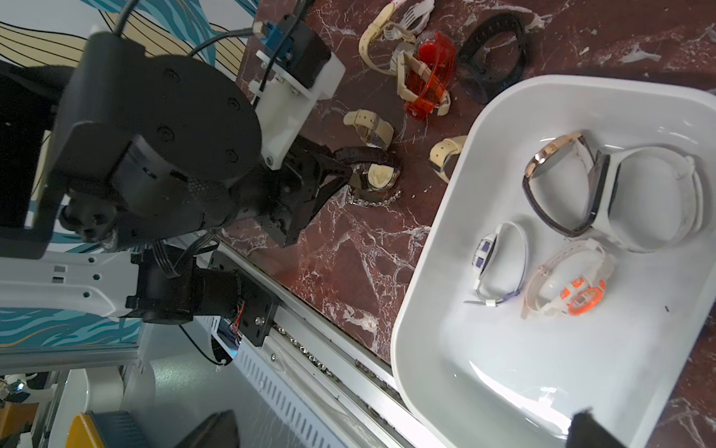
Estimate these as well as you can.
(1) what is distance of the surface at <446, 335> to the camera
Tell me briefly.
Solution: It's about 30 cm away.
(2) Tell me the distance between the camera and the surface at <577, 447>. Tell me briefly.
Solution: Depth: 8 cm.
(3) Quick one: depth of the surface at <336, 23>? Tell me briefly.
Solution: Roughly 51 cm from the viewpoint.
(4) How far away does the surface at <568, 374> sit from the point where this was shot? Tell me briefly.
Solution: Approximately 23 cm.
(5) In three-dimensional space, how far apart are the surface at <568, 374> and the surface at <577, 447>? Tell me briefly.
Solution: About 19 cm.
